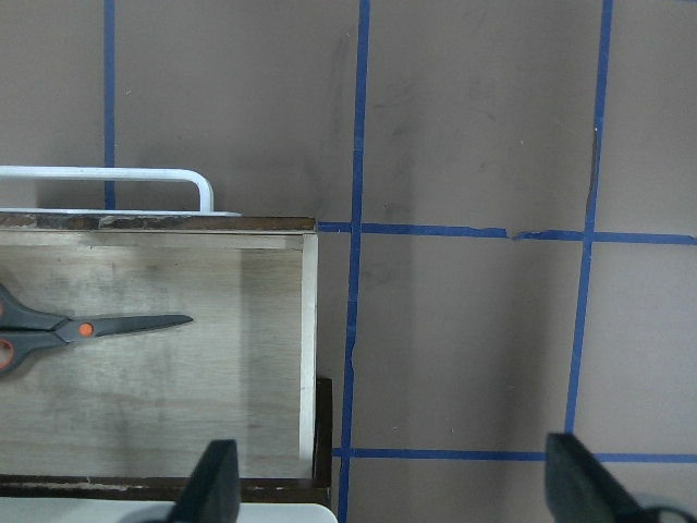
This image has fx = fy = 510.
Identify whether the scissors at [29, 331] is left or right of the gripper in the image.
left
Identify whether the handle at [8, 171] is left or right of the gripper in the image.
left
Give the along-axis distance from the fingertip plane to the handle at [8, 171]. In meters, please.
0.204 meters
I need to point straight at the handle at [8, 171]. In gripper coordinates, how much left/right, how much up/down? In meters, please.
0.256 meters left, then 0.102 meters up
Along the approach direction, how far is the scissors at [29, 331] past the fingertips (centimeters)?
22.2 centimeters
